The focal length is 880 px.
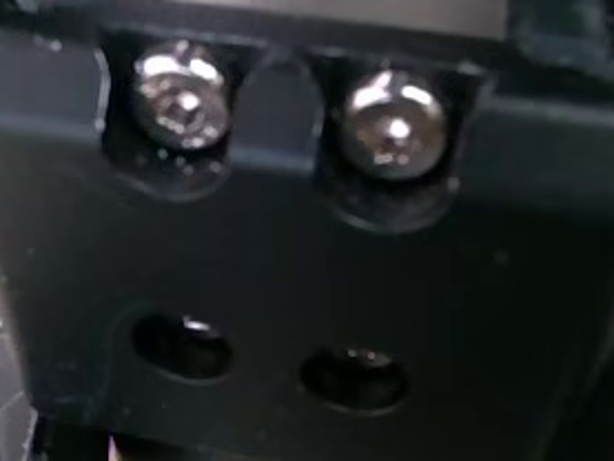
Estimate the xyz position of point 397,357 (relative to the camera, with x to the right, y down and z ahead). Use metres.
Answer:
(0.005, 0.008, 0.053)

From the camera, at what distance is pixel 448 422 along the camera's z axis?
0.183 ft

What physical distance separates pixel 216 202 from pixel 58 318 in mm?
14

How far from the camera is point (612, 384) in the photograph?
7.1cm

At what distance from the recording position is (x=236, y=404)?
0.185 ft

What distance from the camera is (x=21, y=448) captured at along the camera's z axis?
64 millimetres

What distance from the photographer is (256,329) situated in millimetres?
53

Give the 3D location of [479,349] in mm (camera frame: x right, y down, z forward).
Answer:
(10, 7, 53)

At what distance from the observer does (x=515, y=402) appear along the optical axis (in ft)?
0.179

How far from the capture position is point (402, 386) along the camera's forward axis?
0.055 m

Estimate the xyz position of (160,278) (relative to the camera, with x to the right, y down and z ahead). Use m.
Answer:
(-0.009, 0.003, 0.052)

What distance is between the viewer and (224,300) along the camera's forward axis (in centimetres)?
5.2

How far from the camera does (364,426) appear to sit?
0.056 m
